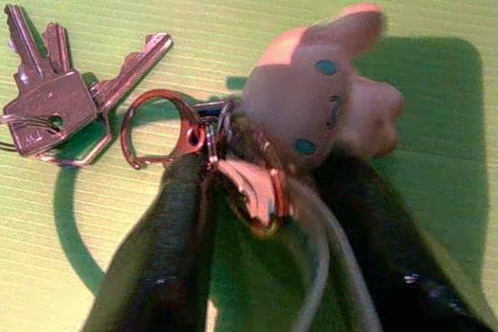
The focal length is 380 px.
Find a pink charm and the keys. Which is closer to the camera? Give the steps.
Pink charm: pixel (312, 109), depth ≈ 8.6 cm
Keys: pixel (46, 95), depth ≈ 11.2 cm
Compare the depths: 8.6 < 11.2
Answer: pink charm
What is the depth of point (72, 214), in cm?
11.0
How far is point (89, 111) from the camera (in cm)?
11.0
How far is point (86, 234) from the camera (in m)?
0.109
